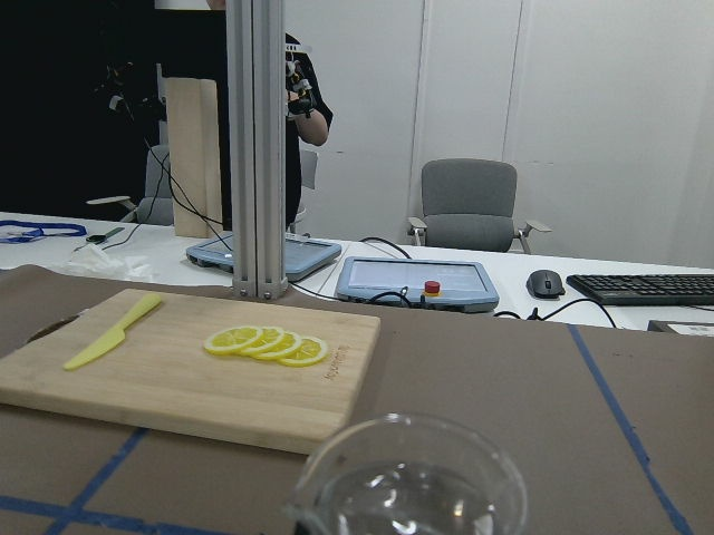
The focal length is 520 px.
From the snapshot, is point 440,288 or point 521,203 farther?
point 521,203

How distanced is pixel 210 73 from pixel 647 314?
44.15 inches

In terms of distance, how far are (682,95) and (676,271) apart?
4.714 ft

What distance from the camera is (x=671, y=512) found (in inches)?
13.93

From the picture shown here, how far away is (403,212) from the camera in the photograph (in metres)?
2.560

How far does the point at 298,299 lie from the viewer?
669 millimetres

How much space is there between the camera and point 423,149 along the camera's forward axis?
96.89 inches

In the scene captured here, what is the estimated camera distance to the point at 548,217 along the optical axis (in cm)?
247.3

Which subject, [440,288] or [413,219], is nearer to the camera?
[440,288]

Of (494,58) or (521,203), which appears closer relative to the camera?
(494,58)

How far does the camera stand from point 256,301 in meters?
0.660

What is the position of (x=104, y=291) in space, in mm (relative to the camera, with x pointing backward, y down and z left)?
(-691, 35, 340)

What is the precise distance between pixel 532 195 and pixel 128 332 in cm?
223.2

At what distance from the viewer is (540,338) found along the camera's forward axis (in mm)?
612

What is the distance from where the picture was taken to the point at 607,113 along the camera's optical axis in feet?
7.560

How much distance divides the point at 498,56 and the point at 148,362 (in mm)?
2240

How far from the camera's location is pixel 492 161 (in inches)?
91.54

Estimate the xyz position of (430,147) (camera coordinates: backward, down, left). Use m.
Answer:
(-2.454, -0.562, -0.341)

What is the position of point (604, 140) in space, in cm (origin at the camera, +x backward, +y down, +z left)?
(-234.1, -56.7, -111.6)

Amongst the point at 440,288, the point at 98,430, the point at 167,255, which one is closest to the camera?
the point at 98,430

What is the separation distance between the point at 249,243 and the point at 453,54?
1.988 m

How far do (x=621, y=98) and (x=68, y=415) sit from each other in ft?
8.143

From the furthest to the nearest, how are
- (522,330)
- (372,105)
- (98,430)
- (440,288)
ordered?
(372,105) → (440,288) → (522,330) → (98,430)
